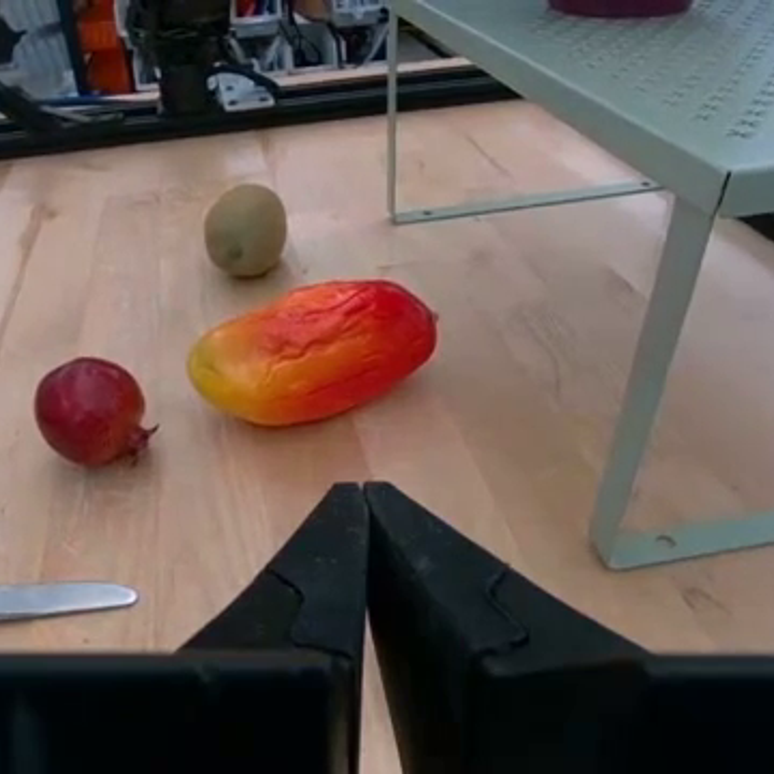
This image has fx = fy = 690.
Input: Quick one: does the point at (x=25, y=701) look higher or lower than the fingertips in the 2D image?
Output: In the 2D image, the point at (x=25, y=701) appears lower than the fingertips.
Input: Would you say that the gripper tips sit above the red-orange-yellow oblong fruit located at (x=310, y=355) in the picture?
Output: No.
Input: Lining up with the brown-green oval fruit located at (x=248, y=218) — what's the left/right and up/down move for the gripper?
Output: Shift it 1.5 inches left and 0.1 inches up.
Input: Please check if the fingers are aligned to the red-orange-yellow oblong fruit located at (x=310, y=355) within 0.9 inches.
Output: no
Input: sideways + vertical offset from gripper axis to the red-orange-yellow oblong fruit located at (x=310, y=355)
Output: Move 0.1 inches left and 1.6 inches down.
